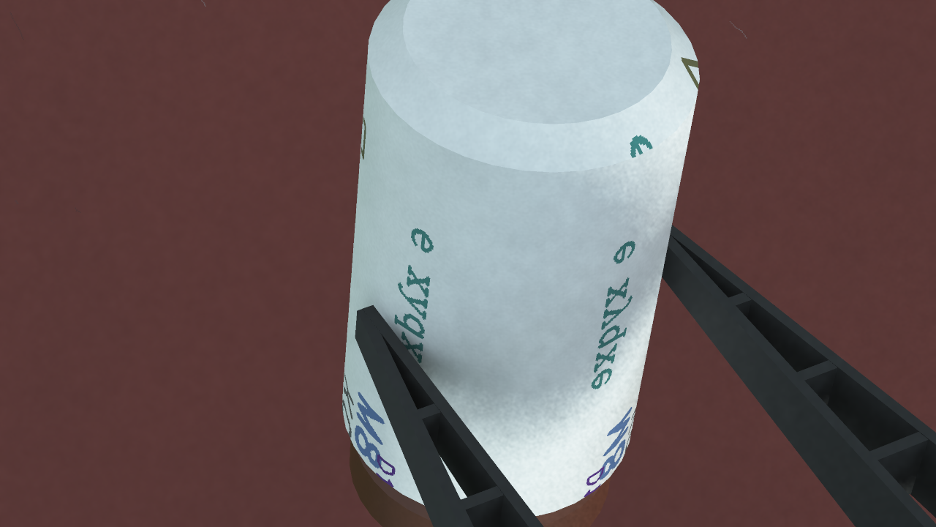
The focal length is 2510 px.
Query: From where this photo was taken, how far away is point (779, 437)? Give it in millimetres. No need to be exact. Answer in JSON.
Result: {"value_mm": 782}
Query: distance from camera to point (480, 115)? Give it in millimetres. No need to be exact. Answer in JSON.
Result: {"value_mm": 442}
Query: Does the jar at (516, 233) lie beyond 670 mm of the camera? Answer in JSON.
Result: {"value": false}
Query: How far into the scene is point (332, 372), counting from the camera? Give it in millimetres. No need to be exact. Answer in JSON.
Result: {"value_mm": 787}
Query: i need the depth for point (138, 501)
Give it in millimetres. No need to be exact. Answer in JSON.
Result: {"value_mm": 780}
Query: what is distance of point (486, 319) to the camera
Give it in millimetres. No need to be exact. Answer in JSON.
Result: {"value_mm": 468}
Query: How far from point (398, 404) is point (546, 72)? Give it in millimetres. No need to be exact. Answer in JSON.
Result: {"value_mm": 68}
